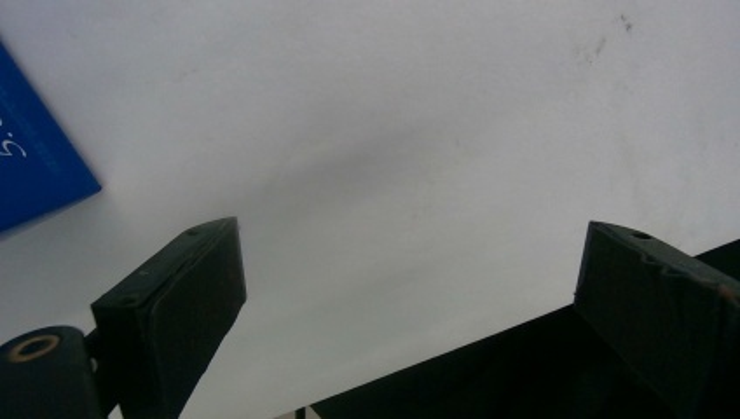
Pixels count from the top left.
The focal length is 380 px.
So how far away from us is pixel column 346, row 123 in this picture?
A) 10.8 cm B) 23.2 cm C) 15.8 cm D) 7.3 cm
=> C
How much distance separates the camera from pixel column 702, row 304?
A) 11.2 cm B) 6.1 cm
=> B
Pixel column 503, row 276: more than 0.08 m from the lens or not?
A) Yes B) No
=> A
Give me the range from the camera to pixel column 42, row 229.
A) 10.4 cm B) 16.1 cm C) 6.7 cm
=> B
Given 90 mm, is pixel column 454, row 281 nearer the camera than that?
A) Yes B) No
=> B
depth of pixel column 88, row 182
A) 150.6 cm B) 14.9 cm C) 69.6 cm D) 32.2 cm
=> B
